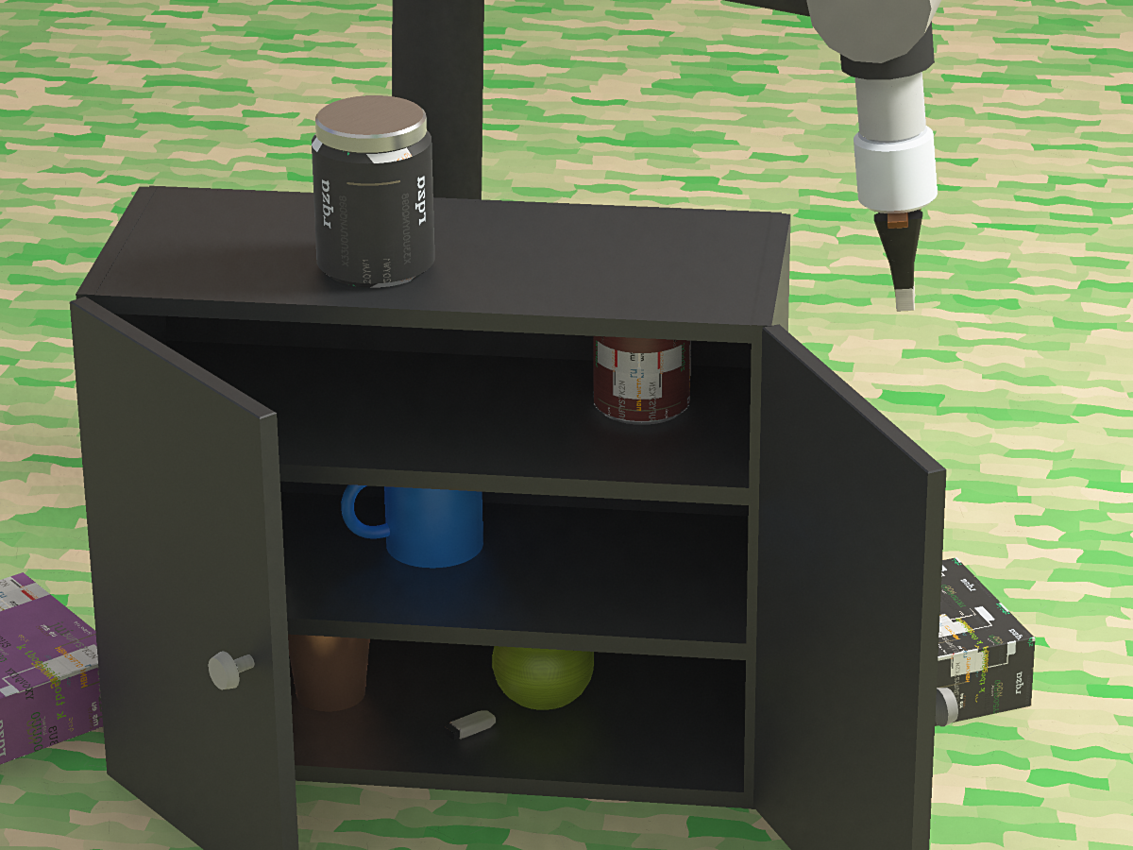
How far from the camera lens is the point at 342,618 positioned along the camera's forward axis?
2.689m

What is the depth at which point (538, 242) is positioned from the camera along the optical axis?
8.738ft

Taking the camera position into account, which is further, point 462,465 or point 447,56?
point 447,56

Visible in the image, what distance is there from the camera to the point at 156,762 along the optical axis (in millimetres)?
2686

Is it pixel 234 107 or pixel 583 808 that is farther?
pixel 234 107

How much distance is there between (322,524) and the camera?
9.259 ft

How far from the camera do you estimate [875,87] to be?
9.358 feet

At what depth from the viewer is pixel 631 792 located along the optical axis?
8.931 ft

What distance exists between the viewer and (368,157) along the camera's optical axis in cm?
254.3

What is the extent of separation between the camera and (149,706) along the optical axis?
8.751 ft

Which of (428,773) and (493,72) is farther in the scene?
(493,72)

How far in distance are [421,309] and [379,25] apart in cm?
174.5

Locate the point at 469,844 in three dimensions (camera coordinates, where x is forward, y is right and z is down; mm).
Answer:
(2674, -73, 318)

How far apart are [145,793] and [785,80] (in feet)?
5.343

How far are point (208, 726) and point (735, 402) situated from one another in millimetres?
475

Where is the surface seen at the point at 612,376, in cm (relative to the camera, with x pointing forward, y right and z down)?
(266.9, 3.5, -3.7)

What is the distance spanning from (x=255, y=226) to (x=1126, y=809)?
0.804m

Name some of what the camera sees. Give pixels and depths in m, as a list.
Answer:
- jar (373, 191): 2.551 m
